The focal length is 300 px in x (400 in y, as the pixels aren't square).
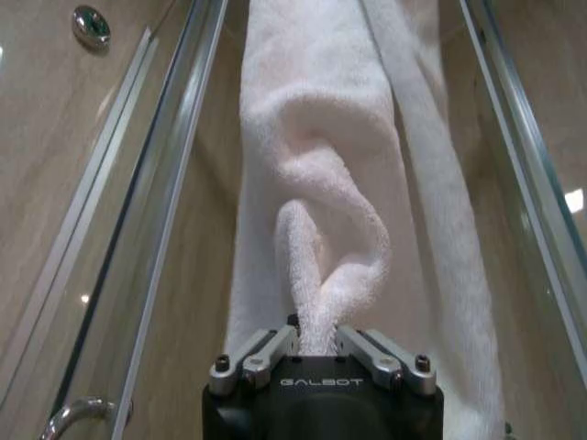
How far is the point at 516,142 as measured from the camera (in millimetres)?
510

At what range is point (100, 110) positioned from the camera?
0.800 metres

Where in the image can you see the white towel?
(316,184)

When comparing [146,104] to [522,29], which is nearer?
[146,104]

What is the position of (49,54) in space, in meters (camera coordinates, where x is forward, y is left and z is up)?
(0.739, 0.606, 0.320)

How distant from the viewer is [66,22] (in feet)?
2.593

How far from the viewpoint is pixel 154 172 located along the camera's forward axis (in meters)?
0.426

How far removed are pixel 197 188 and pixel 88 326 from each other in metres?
0.688

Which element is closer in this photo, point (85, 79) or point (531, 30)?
point (85, 79)

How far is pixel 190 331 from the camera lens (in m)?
0.860

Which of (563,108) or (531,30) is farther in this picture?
(531,30)

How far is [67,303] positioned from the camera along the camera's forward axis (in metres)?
0.604

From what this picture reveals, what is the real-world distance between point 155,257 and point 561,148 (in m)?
1.117

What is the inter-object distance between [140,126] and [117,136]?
0.065 meters

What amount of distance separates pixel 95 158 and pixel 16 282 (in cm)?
26.1

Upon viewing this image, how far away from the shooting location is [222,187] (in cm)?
108.6

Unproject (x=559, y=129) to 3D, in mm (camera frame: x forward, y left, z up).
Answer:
(916, -803, 225)

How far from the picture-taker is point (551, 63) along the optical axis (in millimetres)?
998
